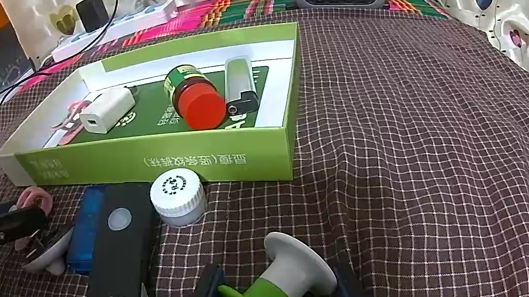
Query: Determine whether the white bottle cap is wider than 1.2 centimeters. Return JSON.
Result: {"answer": true}
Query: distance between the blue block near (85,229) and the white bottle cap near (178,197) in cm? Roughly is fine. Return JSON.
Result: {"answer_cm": 6}
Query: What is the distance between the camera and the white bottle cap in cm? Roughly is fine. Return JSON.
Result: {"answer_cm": 14}
